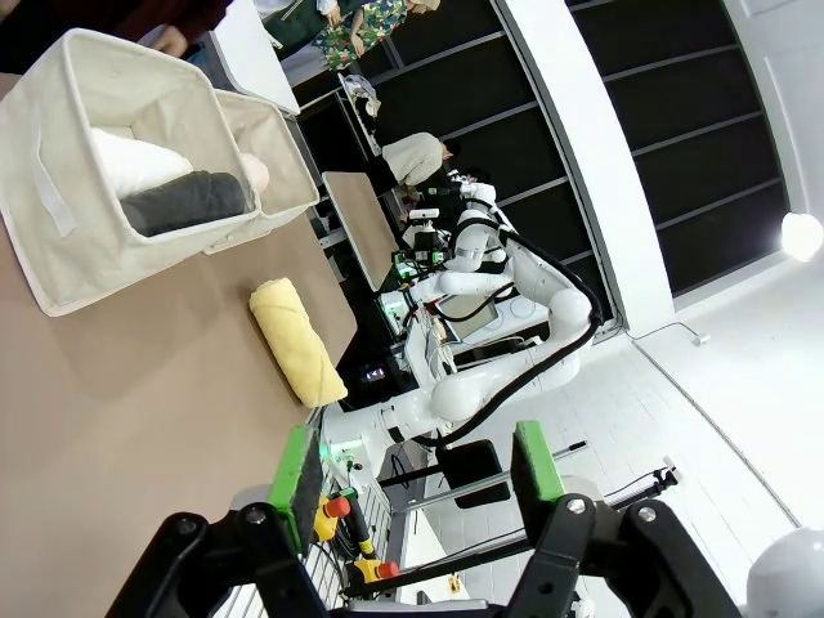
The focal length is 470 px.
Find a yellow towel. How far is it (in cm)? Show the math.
Location: (276, 305)
Endpoints: (264, 283), (326, 403)
Apparent size = √((326 - 264)² + (403 - 283)²) = 135 px
Actual size ≈ 21.4 cm
Depth = focal length × actual size / apparent size = 470 × 21.4 / 135 = 74.5 cm
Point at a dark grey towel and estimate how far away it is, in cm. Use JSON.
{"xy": [196, 198], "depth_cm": 46.0}
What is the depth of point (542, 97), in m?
3.74
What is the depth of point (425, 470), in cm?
289.7
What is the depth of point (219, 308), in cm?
62.9
